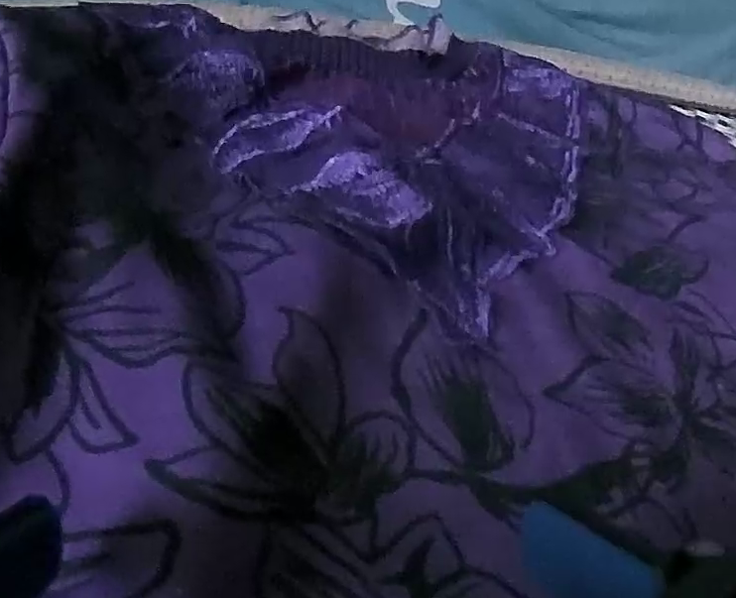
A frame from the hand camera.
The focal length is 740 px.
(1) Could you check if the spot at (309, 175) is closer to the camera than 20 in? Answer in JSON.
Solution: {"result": true}
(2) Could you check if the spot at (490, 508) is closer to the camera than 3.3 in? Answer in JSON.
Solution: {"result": false}
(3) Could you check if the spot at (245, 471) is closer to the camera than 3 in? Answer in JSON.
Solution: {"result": false}
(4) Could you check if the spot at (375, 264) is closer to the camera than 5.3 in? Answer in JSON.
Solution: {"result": false}
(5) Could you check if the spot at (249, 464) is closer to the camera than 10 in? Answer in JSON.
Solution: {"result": true}
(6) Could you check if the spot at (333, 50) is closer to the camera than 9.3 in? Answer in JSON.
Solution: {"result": false}
